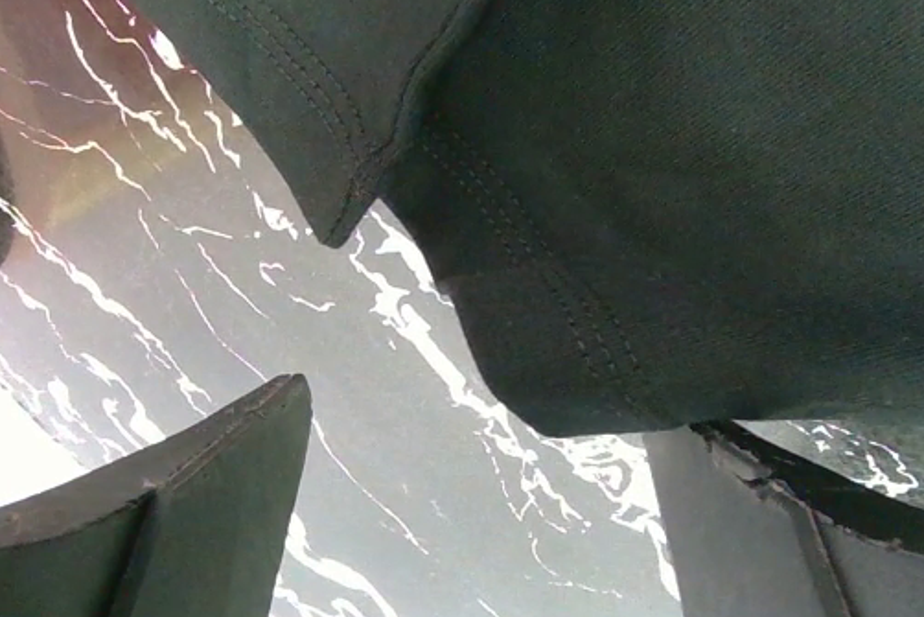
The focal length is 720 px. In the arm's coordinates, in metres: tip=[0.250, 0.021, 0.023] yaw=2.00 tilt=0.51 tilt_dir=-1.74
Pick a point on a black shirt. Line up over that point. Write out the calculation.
Black shirt: pixel (704, 137)
Where the gripper would land: (510, 354)
Offset right in the picture ≈ 0.034 m
Offset up in the picture ≈ 0.059 m
Picture right, in the arm's axes = (cos(yaw), sin(yaw)) = (cos(2.00), sin(2.00)) = (-0.416, 0.909)
Picture up, in the arm's axes = (-sin(yaw), cos(yaw)) = (-0.909, -0.416)
Move = offset right × picture right + offset up × picture up = 0.034 × (-0.416, 0.909) + 0.059 × (-0.909, -0.416) = (-0.068, 0.006) m
Target = tip + move = (0.250, 0.021) + (-0.068, 0.006) = (0.182, 0.027) m
Length of the move = √((-0.068)² + 0.006²) = 0.068 m
Lined up before the move (within 0.02 m)? 0.068 ≥ 0.02, so no
